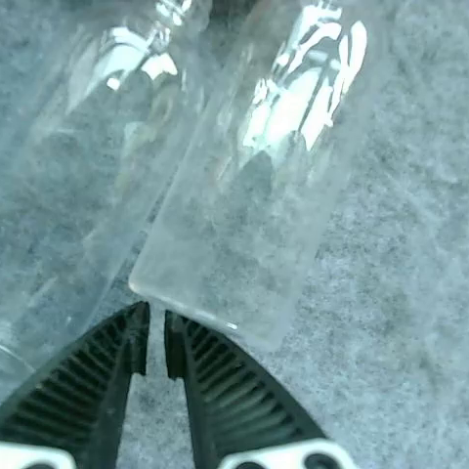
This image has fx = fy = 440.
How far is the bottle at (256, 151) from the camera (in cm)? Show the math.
Physical size ≈ 5.1 cm
Endpoints: (198, 126), (341, 187)
Size in pixels = sqrt((341 - 198)^2 + (187 - 126)^2) = 155 px
Depth = focal length * physical size / size in pixels = 440 * 5.1 / 155 = 14.5 cm
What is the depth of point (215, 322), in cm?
13.4
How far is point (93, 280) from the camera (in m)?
0.13
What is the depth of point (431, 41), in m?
0.15
